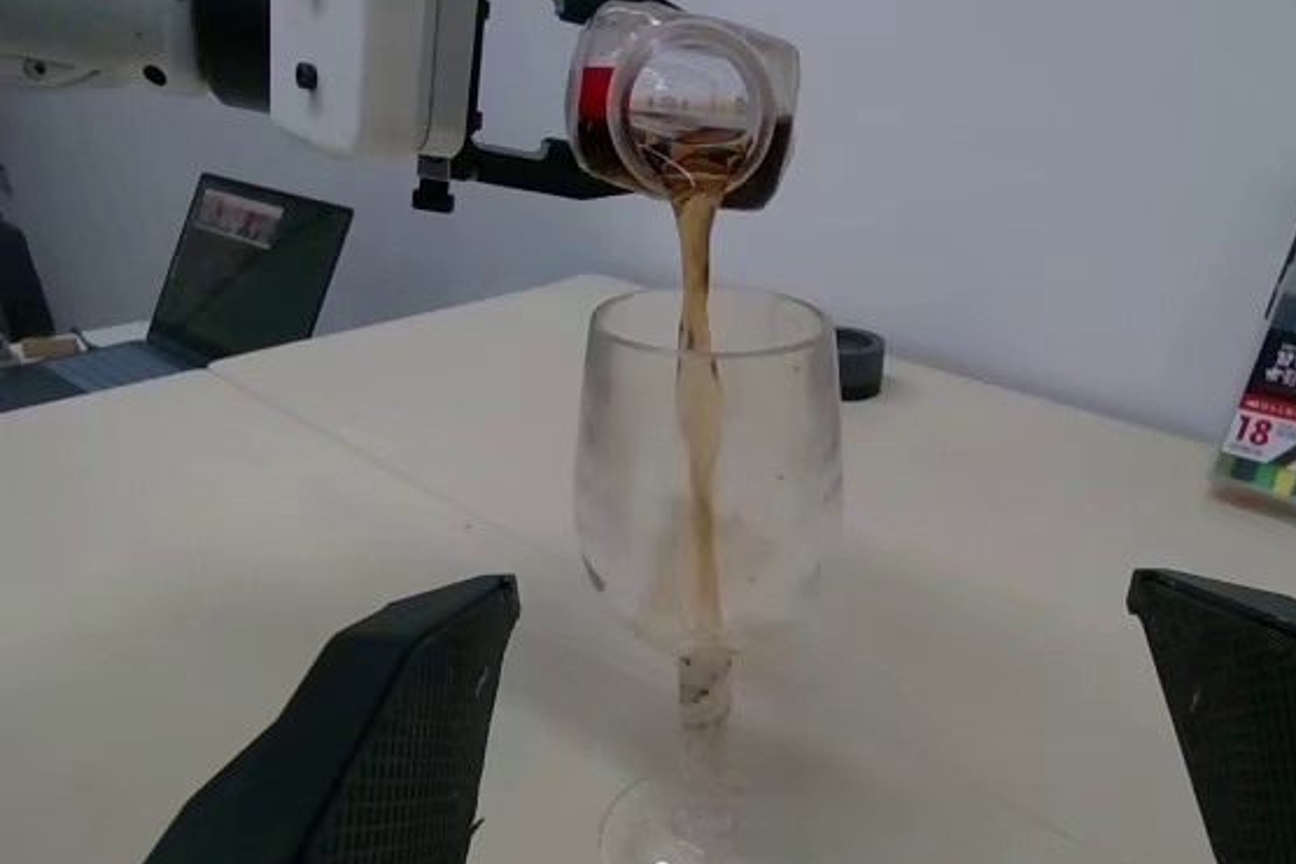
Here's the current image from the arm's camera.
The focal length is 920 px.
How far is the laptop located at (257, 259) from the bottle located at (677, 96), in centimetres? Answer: It comes to 85.1 centimetres.
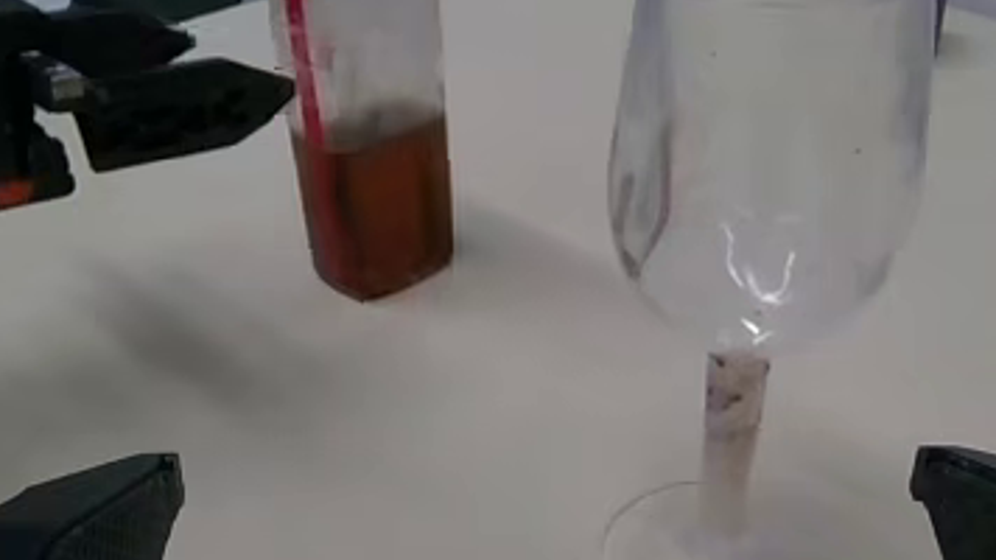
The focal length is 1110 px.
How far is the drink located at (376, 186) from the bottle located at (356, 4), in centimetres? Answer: It comes to 6.8 centimetres.
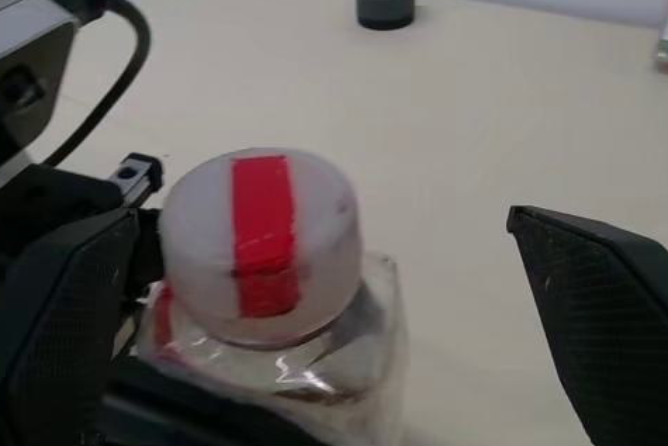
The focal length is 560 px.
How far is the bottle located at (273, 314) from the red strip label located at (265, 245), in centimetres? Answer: It comes to 1.4 centimetres.
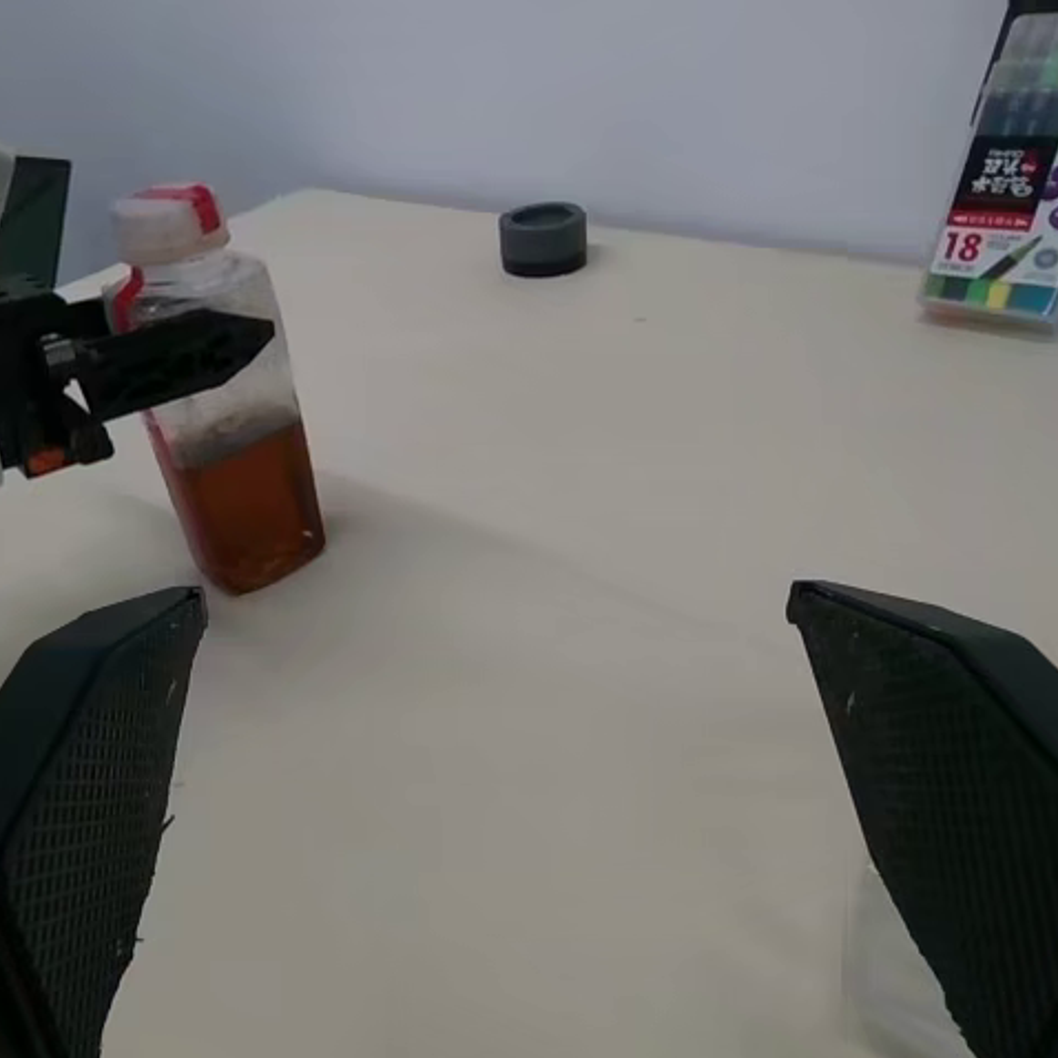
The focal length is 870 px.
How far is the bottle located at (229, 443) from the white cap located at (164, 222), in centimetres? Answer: It comes to 8.3 centimetres.
